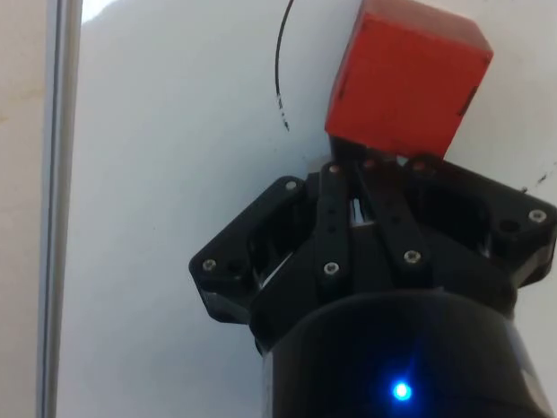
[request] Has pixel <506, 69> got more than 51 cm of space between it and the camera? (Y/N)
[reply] N
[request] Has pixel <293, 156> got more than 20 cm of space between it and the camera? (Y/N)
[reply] Y
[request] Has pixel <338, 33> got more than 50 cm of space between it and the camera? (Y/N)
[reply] N
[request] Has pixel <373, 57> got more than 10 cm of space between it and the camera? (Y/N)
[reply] Y
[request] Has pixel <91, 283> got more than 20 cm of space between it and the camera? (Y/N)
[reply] Y
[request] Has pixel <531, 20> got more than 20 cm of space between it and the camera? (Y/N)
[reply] Y
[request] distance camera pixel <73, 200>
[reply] 33.3 cm
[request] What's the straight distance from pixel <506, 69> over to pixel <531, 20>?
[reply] 2.3 cm
